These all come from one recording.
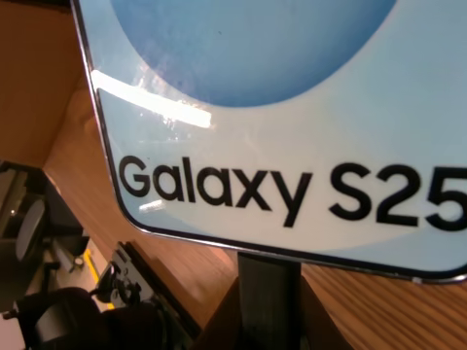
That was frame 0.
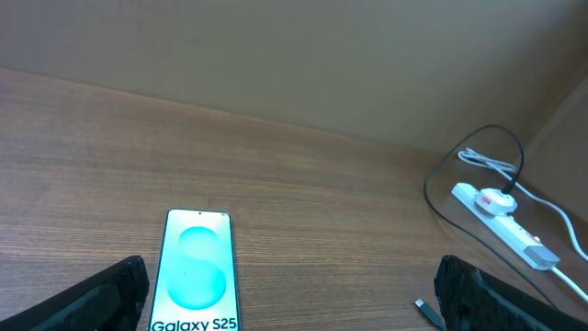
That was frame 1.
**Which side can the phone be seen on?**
left

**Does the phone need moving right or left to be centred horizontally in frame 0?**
left

